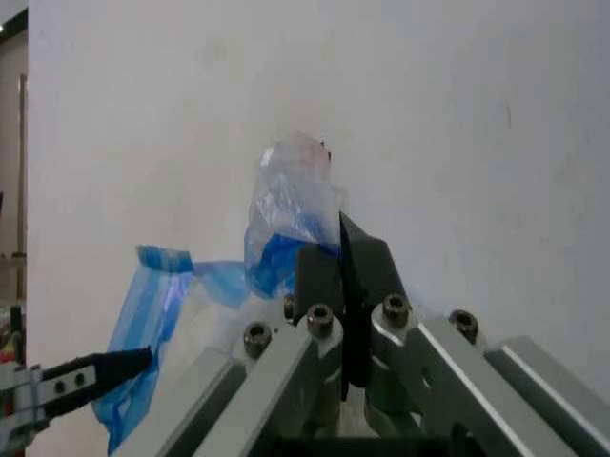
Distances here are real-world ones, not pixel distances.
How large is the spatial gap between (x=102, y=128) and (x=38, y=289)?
0.36 m

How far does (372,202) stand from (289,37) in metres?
0.25

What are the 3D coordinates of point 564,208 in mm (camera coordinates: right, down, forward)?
(297, -19, 346)

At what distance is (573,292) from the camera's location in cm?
33.9

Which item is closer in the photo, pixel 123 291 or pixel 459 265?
pixel 459 265

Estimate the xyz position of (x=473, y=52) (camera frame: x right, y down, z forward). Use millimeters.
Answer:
(218, -170, 389)

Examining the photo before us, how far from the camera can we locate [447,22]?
0.40m

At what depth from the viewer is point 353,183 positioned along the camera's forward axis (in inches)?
17.61

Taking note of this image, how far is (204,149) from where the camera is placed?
562 millimetres

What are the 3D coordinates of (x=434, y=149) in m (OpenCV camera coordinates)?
(0.173, -0.081, 0.404)

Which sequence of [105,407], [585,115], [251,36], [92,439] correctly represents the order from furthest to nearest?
1. [92,439]
2. [251,36]
3. [585,115]
4. [105,407]

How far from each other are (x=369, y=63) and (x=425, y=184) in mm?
155

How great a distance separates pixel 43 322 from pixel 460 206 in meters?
0.92

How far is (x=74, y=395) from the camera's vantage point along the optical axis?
0.20 meters

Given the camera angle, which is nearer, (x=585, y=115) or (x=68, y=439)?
(x=585, y=115)

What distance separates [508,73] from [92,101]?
79.7 cm

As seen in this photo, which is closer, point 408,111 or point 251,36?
point 408,111

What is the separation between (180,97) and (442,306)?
52.7cm

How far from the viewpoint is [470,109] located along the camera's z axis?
38.9 centimetres

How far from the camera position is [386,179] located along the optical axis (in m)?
0.43

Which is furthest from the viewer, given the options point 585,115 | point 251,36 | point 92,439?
point 92,439

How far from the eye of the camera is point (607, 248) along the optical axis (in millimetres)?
329

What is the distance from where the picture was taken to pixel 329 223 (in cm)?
12.7
